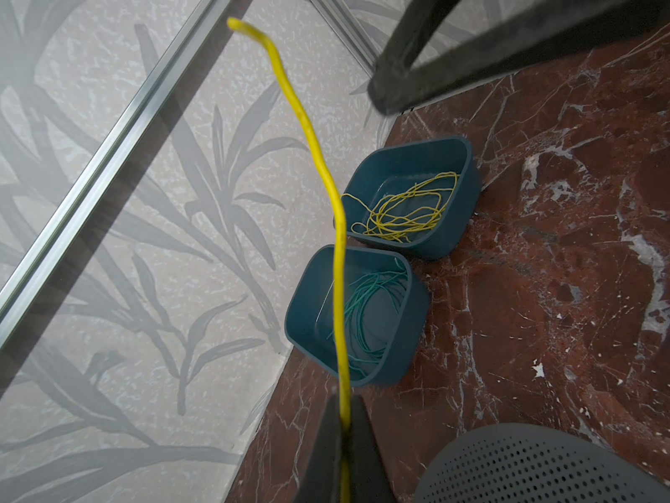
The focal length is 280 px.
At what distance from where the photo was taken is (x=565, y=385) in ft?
0.779

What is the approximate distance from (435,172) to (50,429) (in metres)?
0.668

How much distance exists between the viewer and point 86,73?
40.1 centimetres

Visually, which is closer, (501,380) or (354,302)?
(501,380)

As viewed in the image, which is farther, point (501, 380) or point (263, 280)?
point (263, 280)

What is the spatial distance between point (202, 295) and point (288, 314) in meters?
0.153

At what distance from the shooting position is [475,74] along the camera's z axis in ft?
0.271

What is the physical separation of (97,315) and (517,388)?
0.550 m

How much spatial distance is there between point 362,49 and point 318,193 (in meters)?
0.304

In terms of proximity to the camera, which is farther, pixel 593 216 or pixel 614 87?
pixel 614 87

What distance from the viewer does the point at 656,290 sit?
0.722ft

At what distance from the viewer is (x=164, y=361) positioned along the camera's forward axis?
483 mm

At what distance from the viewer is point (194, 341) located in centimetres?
50.4

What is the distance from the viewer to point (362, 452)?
0.068 metres

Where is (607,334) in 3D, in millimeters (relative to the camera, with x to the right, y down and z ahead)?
(233, 66, 230)

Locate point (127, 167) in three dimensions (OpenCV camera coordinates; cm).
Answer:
(-30.8, -11.6, 43.5)

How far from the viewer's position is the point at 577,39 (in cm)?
7.2

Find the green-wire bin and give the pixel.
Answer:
(418, 313)
